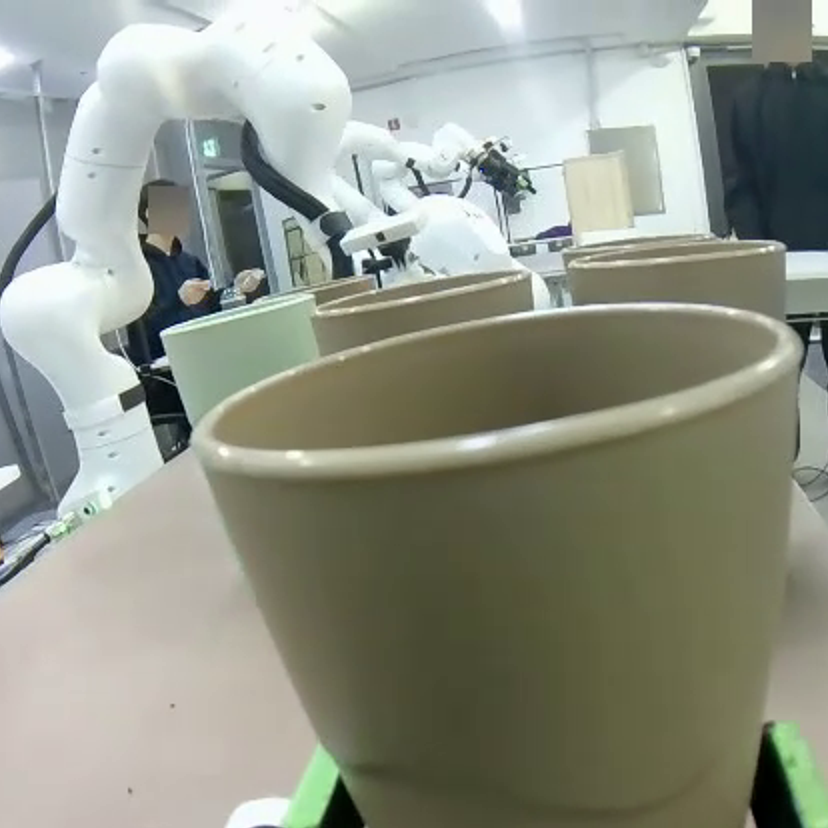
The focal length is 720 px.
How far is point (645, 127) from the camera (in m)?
5.504
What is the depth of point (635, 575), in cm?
6.7
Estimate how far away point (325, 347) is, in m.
0.248
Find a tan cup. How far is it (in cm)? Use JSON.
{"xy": [509, 525], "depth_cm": 6.2}
